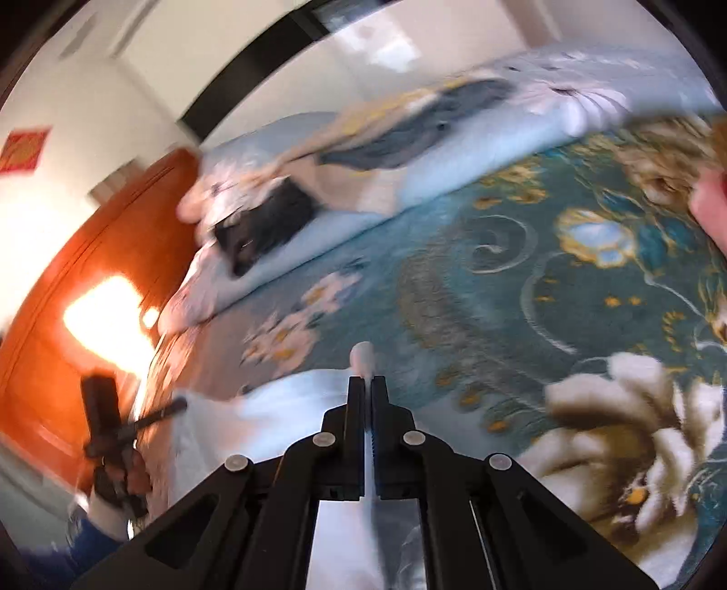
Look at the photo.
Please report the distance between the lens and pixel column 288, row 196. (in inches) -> It's 16.5 inches away.
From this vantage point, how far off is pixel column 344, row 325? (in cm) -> Roughly 28.0 centimetres from the viewpoint.
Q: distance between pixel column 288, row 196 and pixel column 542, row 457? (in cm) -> Roughly 46.1 centimetres.
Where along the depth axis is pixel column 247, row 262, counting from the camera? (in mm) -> Maybe 478 millimetres.
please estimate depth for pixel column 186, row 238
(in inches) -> Approximately 43.1 inches.
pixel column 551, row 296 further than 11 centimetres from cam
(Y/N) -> Y
